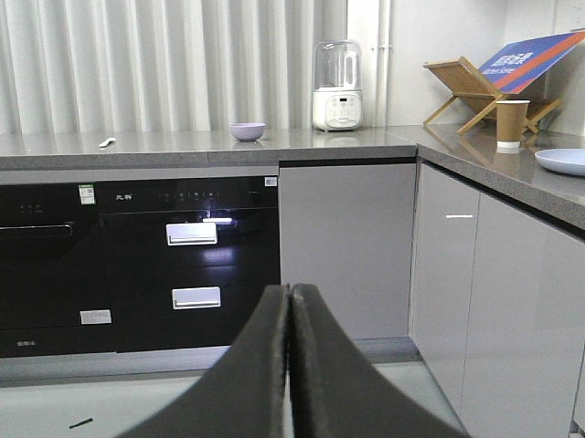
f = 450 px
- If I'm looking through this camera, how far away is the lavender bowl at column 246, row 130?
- Its depth is about 157.8 cm.
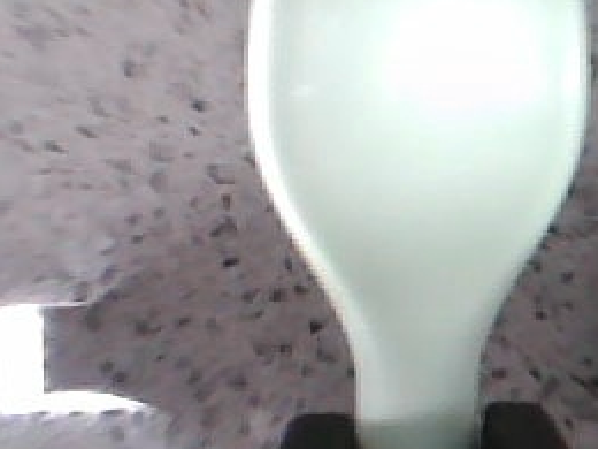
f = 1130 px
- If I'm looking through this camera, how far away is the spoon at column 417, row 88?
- Its depth is about 11.5 cm.
